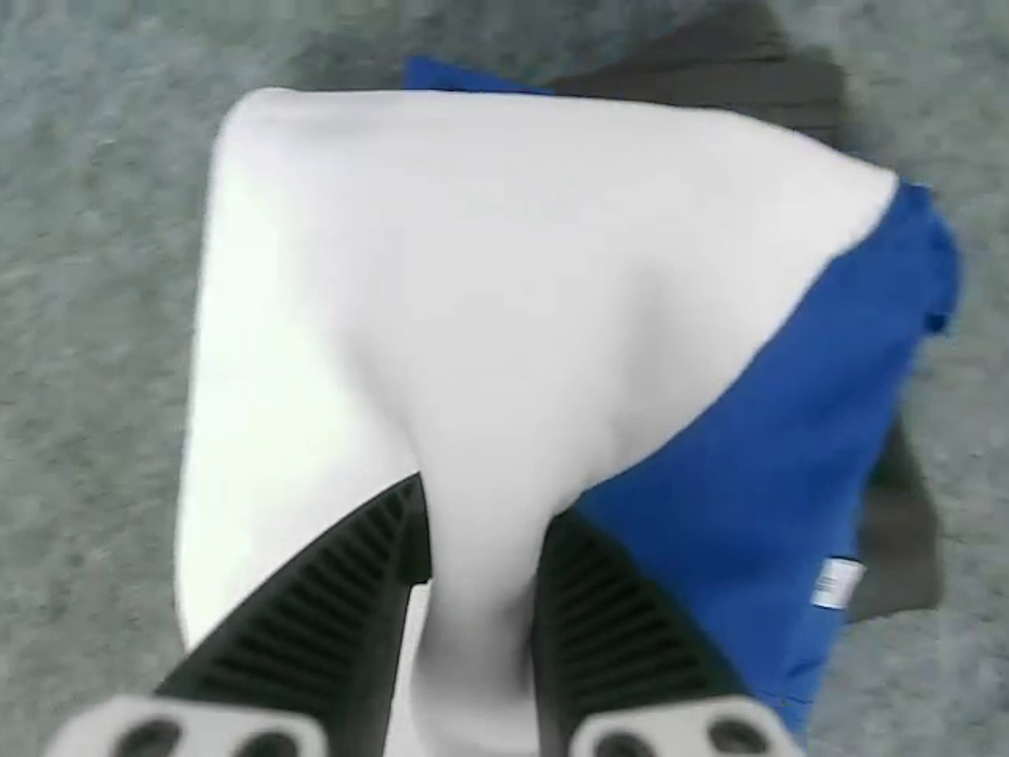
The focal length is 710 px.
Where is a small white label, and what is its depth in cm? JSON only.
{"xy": [839, 579], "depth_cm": 19.0}
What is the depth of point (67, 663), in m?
0.240
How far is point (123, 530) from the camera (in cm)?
23.6
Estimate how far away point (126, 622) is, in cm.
23.8
